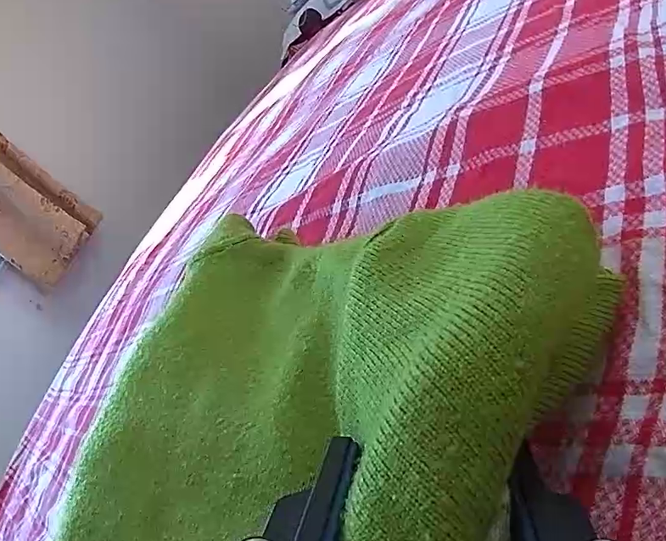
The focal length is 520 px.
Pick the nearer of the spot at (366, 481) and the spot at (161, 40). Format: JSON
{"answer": "spot at (366, 481)"}
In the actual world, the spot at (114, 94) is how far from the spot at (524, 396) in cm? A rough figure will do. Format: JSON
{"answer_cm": 211}
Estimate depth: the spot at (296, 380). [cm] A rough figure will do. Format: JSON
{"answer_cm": 15}
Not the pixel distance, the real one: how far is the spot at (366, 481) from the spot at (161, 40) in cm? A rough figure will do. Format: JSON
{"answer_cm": 231}
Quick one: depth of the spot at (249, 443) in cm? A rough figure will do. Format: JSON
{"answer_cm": 15}
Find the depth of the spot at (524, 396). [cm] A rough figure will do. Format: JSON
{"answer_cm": 9}
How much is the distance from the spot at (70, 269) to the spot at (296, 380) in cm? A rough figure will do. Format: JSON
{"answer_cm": 178}
